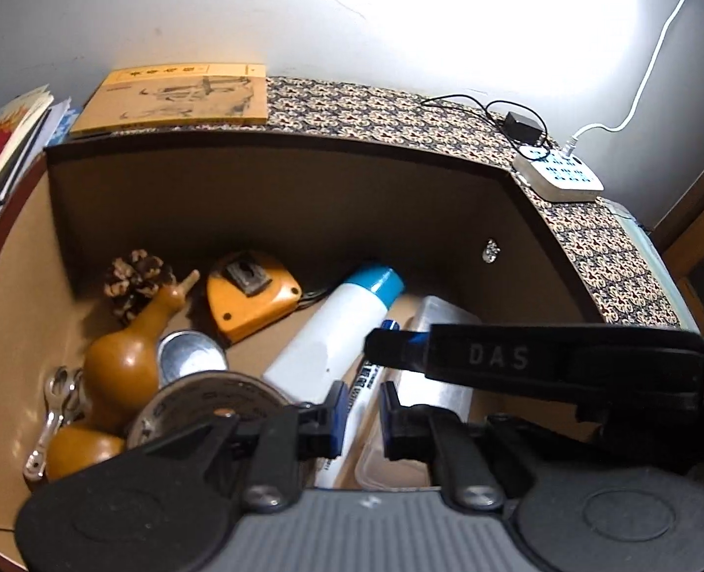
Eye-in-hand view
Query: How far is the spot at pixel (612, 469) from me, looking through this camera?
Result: 55 mm
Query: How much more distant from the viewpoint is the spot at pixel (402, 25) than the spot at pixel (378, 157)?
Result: 248 mm
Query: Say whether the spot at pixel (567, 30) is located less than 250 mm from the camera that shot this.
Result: no
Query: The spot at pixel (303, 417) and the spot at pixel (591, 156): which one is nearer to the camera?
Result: the spot at pixel (303, 417)
